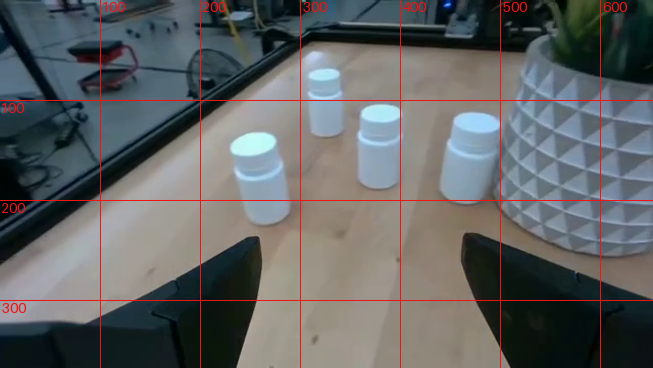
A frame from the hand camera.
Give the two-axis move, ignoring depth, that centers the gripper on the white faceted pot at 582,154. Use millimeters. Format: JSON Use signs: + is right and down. {"right_mm": 148, "down_mm": -5}
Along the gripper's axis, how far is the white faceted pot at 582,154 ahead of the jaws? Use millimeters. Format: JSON {"answer_mm": 104}
